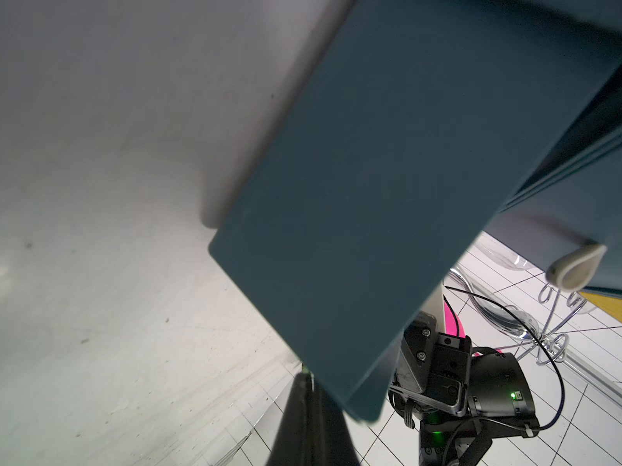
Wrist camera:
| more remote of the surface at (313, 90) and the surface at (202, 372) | surface at (202, 372) |
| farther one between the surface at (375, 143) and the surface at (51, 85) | surface at (375, 143) |
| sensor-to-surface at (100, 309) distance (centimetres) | 7 |
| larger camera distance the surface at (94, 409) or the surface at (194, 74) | surface at (94, 409) |
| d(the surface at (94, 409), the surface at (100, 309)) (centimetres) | 6 |
